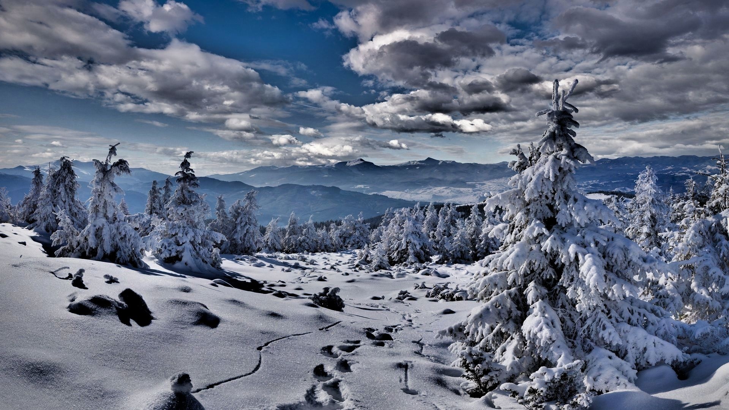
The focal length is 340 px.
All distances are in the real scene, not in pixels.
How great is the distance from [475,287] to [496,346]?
166 centimetres

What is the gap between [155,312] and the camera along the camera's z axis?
927 cm

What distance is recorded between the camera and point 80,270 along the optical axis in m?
11.0

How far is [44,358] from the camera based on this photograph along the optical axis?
5.62 meters

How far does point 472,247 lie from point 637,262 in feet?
157

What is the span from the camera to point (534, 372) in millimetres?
7152

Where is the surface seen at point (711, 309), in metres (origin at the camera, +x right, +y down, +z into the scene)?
(14.15, 4.26, 13.66)

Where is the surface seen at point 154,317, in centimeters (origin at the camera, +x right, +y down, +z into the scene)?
(-559, 300, 893)

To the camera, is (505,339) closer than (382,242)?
Yes

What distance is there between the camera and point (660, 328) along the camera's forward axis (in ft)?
27.4

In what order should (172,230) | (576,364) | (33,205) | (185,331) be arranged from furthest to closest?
1. (33,205)
2. (172,230)
3. (185,331)
4. (576,364)

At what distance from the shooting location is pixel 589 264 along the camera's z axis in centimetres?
741

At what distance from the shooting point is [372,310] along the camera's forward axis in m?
17.8

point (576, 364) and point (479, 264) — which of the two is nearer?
point (576, 364)

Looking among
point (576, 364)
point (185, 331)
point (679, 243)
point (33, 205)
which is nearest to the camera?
point (576, 364)

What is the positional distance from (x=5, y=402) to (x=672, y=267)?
12736 millimetres

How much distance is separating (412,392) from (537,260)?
442 cm

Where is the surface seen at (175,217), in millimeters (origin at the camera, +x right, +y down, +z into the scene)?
(-14453, 942, 25609)

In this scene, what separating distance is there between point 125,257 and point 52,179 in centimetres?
2347

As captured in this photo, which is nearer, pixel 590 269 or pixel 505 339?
pixel 590 269

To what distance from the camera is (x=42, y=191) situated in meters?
33.8

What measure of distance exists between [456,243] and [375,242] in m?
23.0

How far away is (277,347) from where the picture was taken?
9.21 metres
